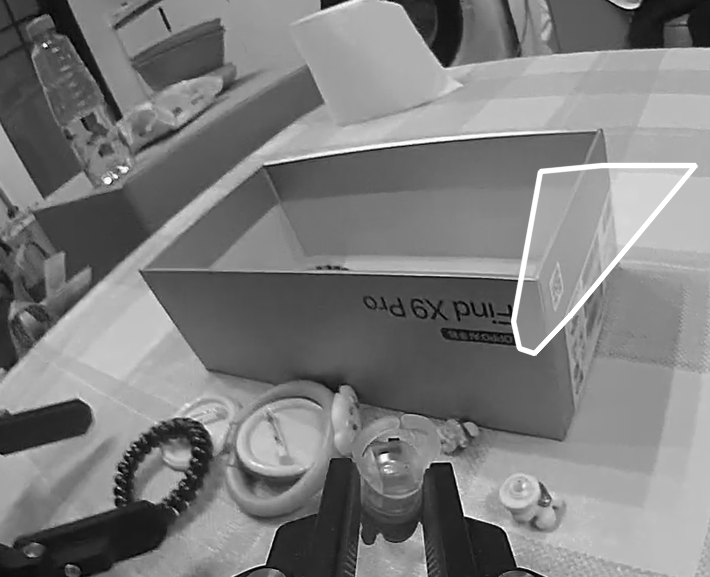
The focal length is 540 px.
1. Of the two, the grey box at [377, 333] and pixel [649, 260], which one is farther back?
pixel [649, 260]
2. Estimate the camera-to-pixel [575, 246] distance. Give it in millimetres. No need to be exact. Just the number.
151
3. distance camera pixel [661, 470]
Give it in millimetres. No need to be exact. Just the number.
135
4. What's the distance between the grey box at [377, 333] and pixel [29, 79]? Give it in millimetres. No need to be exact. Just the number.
2459
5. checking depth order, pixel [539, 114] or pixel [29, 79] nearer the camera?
pixel [539, 114]
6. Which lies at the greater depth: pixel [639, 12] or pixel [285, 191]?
pixel [639, 12]
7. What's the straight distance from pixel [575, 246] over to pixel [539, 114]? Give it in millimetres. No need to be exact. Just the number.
282
